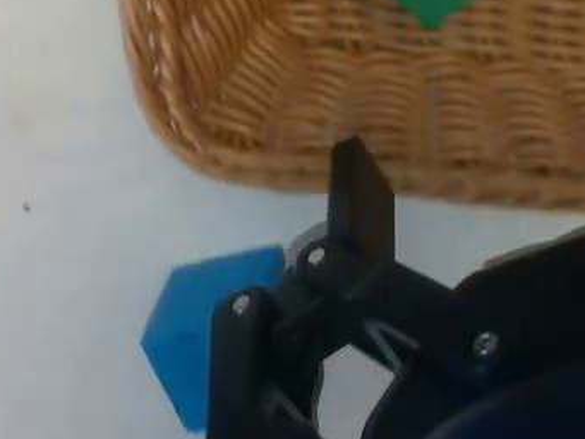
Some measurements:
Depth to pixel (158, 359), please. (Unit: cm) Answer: approximately 40.0cm
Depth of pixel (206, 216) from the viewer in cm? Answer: approximately 42.4cm
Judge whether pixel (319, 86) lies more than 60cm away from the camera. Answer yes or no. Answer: no
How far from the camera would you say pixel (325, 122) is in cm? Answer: approximately 33.9cm
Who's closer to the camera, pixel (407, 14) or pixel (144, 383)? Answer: pixel (407, 14)
